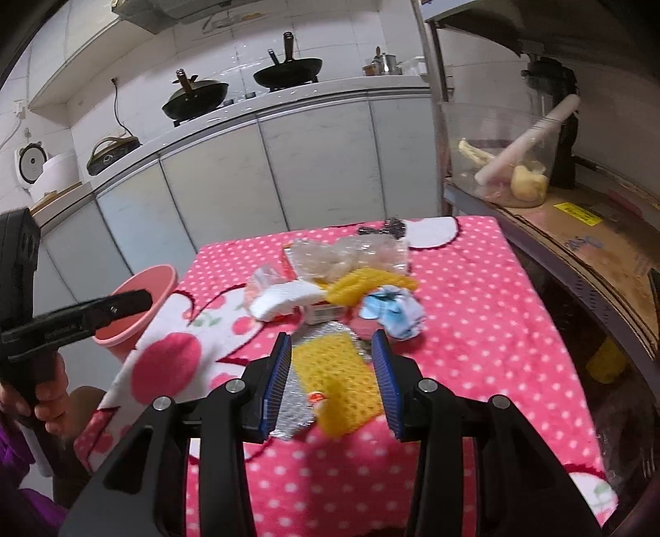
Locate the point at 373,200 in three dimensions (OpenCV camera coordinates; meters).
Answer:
(0.167, -0.283, 0.971)

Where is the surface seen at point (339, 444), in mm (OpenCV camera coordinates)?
(6, 126, 155)

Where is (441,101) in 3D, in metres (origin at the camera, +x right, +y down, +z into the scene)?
(0.213, -0.328, 0.374)

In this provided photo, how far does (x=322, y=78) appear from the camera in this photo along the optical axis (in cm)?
109.7

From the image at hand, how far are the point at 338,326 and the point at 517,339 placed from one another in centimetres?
17.9

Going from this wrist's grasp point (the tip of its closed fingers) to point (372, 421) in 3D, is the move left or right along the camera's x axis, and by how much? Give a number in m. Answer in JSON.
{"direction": "right", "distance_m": 0.030}

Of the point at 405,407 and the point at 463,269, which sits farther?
the point at 463,269

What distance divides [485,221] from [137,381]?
20.82 inches

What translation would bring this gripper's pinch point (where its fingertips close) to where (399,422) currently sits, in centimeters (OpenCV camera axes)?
(2.0, 0.9, -6.4)

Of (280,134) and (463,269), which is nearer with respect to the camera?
(463,269)

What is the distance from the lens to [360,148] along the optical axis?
2.775 ft

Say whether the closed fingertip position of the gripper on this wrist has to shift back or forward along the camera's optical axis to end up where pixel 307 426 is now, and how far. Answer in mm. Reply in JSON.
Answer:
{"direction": "forward", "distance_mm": 40}

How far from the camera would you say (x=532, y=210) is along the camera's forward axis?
0.969 ft

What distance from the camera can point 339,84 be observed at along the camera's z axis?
2.272 ft

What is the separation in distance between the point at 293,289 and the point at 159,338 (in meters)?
0.22

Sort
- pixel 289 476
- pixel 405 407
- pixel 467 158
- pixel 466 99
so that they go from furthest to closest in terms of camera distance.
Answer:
pixel 466 99
pixel 467 158
pixel 289 476
pixel 405 407

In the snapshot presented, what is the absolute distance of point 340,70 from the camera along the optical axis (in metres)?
1.08

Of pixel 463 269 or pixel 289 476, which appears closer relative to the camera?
pixel 289 476

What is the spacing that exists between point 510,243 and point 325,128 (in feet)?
2.33

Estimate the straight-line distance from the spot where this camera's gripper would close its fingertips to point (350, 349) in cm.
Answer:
7.8

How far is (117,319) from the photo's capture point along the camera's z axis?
0.468ft

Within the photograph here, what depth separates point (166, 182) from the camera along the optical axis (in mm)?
757

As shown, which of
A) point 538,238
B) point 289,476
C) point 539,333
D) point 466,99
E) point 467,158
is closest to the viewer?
point 289,476

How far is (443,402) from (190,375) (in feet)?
0.83

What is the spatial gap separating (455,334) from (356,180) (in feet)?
2.65

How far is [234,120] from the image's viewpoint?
27.75 inches

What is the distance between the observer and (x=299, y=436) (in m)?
0.17
